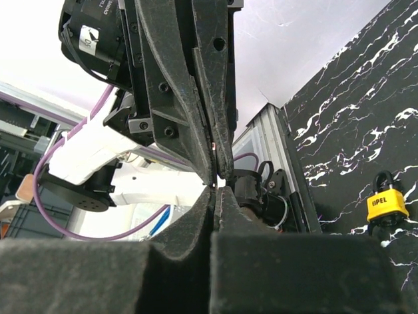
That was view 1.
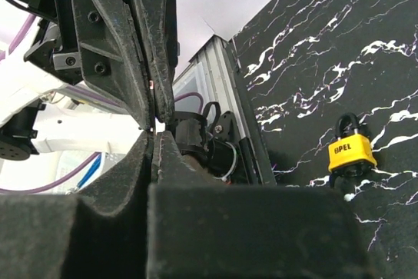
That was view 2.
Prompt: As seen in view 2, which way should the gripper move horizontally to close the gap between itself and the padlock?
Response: right

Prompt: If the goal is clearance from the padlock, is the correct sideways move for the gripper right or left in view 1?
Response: left

